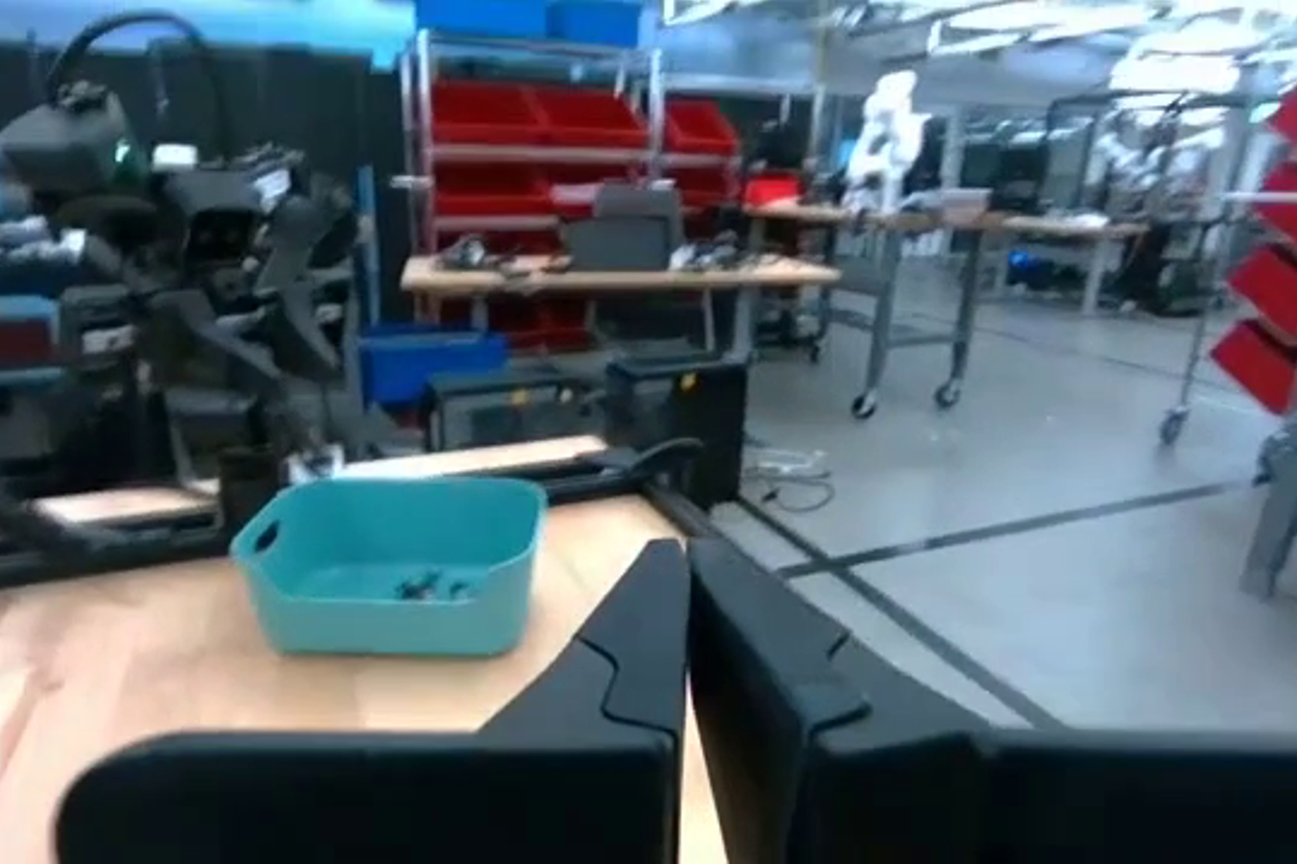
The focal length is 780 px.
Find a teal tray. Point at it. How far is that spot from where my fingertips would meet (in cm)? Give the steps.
Where the fingertips would meet: at (685, 570), depth: about 10.9 cm
Teal tray: at (388, 561), depth: about 64.1 cm
Ahead = object depth - fingertip depth = 64.1 - 10.9 = 53.2 cm
Right of the fingertips: about -19.3 cm
Down from the fingertips: about 8.4 cm
Distance = sqrt(ahead^2 + right^2 + down^2) = sqrt(53.2^2 + (-19.3)^2 + 8.4^2) = 57.2 cm
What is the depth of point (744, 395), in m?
2.85
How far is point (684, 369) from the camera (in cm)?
270.5
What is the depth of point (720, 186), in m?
4.58
